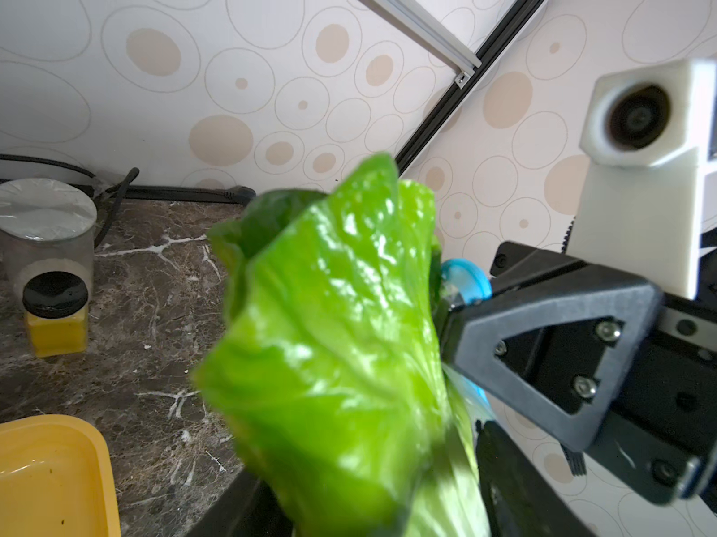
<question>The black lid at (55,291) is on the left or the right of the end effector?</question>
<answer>left</answer>
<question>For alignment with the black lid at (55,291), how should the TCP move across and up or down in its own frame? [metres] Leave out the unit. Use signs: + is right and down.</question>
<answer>[-0.32, 0.06]</answer>
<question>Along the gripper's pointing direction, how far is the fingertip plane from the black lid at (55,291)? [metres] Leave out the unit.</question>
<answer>0.19</answer>
